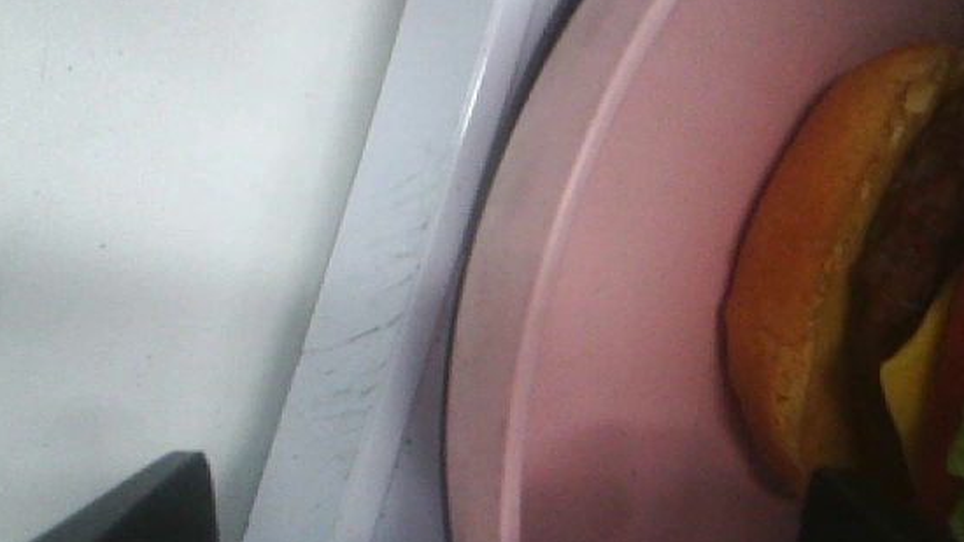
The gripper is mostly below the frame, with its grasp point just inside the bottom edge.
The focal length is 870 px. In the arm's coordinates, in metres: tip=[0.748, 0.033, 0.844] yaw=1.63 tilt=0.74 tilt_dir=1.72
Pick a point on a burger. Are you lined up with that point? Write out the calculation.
Burger: at (910, 311)
Going straight down, the gripper lands at: (258, 371)
Gap right in the image ≈ 0.098 m
Gap up in the image ≈ 0.012 m
Image right, in the arm's axes = (cos(yaw), sin(yaw)) = (cos(1.63), sin(1.63)) = (-0.059, 0.998)
Image up, in the arm's axes = (-sin(yaw), cos(yaw)) = (-0.998, -0.059)
Move = gap right · image right + gap up · image up = 0.098 · (-0.059, 0.998) + 0.012 · (-0.998, -0.059) = (-0.018, 0.097) m
New position = tip + move = (0.748, 0.033) + (-0.018, 0.097) = (0.730, 0.130) m
Length of the move = √((-0.018)² + 0.097²) = 0.099 m
Lined up (within 0.02 m)? 0.099 ≥ 0.02, so no
